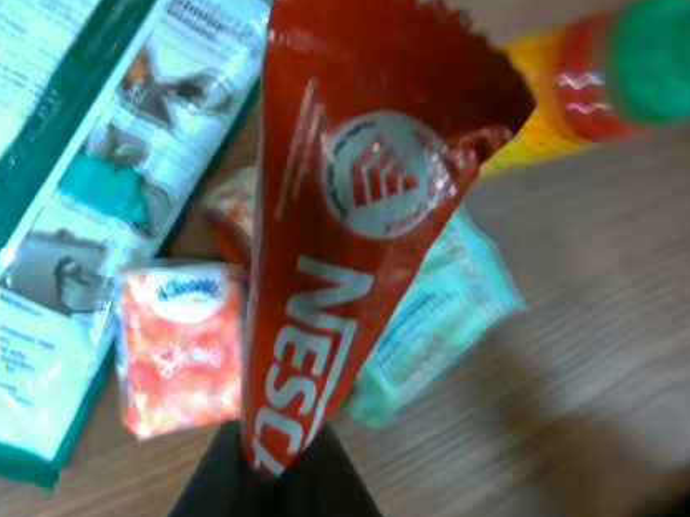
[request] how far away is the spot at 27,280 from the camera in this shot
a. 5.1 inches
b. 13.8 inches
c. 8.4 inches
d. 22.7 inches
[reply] c
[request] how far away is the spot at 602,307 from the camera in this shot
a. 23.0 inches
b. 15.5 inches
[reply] b
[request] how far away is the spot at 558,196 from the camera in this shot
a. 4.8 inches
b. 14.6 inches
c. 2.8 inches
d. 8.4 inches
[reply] b
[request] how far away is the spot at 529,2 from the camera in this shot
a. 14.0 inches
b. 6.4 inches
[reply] a
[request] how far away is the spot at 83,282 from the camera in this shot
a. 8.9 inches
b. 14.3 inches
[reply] a
